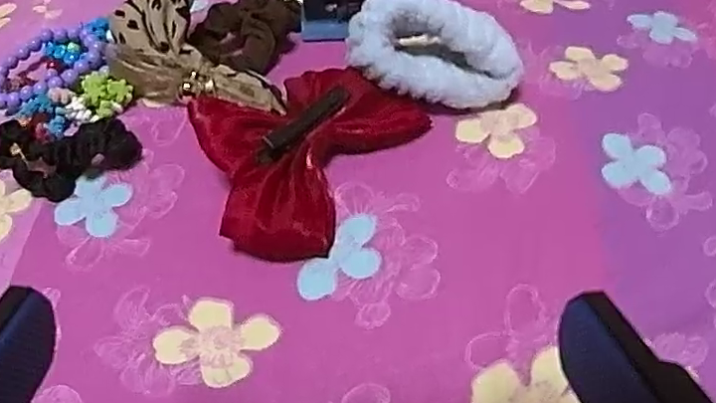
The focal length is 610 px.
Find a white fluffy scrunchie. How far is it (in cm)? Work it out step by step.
Position in the image: (464, 61)
Edge pixels: (417, 98), (454, 1)
Apparent size = √((454 - 417)² + (98 - 1)²) = 104 px
Real size ≈ 4.7 cm
Depth = focal length × real size / apparent size = 610 × 4.7 / 104 = 27.6 cm
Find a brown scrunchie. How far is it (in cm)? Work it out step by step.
Position in the image: (243, 34)
Edge pixels: (213, 4), (282, 51)
Apparent size = √((282 - 213)² + (51 - 4)²) = 83 px
Real size ≈ 4.5 cm
Depth = focal length × real size / apparent size = 610 × 4.5 / 83 = 33.1 cm
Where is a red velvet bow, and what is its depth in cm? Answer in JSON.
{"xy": [281, 204], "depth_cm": 23.8}
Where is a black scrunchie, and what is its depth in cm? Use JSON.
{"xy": [44, 168], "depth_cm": 27.2}
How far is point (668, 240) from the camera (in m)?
0.220
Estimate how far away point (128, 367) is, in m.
0.209
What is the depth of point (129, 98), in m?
0.310
